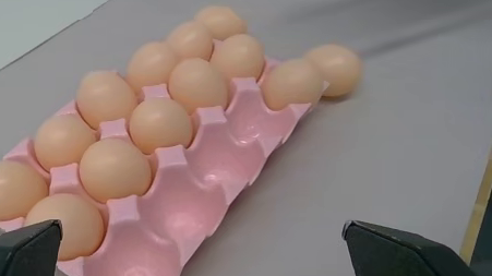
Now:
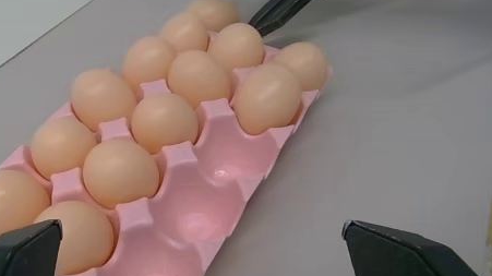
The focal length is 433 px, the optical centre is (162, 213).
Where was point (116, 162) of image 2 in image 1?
[110, 160]
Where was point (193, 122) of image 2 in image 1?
[187, 127]
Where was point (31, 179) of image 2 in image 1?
[32, 170]
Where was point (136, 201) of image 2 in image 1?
[126, 198]
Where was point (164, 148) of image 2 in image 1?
[157, 150]
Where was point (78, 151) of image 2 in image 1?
[78, 147]
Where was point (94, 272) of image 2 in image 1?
[81, 260]
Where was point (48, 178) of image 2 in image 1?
[48, 170]
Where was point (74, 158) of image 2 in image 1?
[74, 153]
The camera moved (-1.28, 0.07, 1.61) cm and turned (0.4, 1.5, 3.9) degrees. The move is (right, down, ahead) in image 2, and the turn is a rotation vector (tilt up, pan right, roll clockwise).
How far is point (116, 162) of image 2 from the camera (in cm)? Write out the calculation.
Same point in image 1: (110, 160)
Lens distortion: small
Without the rotation = (110, 160) rotated by (-0.4, -1.5, -3.9) degrees = (95, 167)
Disparity in x = 95 - 116 = -21 px
Pixels from centre = 95 - 162 = -67 px
Depth = (focal length × move right - pixels from centre × move ahead) / disparity = (433 × (-1.28) - (-67) × 1.61) / (-21) = (-554.24 - (-107.87)) / (-21) = -446.37 / (-21) = 21.3 cm
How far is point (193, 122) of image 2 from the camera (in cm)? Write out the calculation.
Same point in image 1: (187, 127)
Lens distortion: small
Without the rotation = (187, 127) rotated by (-0.4, -1.5, -3.9) degrees = (170, 129)
Disparity in x = 170 - 193 = -23 px
Pixels from centre = 170 - 162 = 8 px
Depth = (focal length × move right - pixels from centre × move ahead) / disparity = (433 × (-1.28) - 8 × 1.61) / (-23) = (-554.24 - 12.88) / (-23) = -567.12 / (-23) = 24.7 cm
